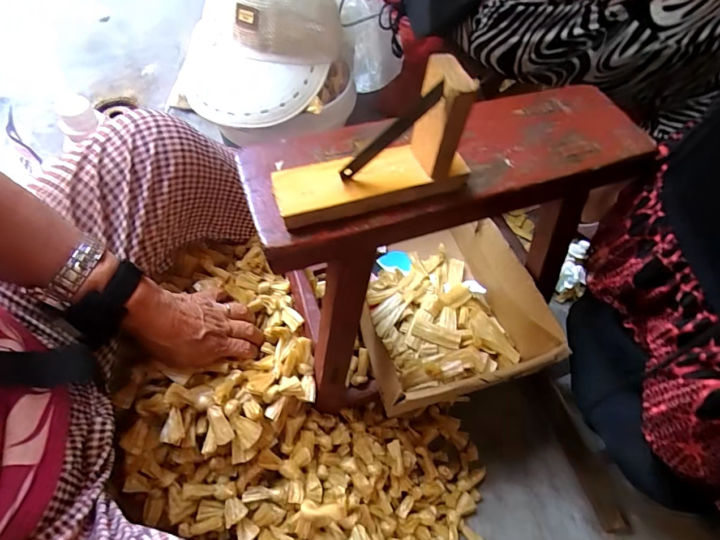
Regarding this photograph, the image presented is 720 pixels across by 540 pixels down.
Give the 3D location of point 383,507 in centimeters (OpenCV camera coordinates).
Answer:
(3.0, 30.8, 50.9)

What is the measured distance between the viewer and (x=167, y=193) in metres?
0.437

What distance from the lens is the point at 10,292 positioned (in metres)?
0.367

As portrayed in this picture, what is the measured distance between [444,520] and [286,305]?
0.372 metres

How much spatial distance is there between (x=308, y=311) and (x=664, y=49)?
23.78 inches

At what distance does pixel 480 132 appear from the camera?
1.233 feet

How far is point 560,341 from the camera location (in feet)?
1.507

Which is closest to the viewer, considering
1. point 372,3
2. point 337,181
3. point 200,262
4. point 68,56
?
point 337,181

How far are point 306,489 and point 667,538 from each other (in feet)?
1.726

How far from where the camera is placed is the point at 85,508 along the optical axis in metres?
0.279

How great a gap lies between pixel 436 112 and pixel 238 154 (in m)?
0.169

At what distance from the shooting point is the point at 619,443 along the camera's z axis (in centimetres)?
39.9

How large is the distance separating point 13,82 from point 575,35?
1.715 metres

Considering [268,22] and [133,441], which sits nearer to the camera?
[133,441]

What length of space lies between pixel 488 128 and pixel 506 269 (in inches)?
8.71

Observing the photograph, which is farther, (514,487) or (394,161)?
(514,487)

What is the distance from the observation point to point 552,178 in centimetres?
35.3

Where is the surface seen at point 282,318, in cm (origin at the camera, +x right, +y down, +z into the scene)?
(-9.8, 6.1, 49.7)

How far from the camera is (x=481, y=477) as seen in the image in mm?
571

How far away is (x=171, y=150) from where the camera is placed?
1.420 ft

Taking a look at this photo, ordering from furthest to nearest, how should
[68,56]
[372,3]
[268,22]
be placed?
1. [68,56]
2. [372,3]
3. [268,22]

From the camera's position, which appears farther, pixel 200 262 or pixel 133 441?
pixel 200 262

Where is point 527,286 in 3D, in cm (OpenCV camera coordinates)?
(21.4, 2.1, 50.2)
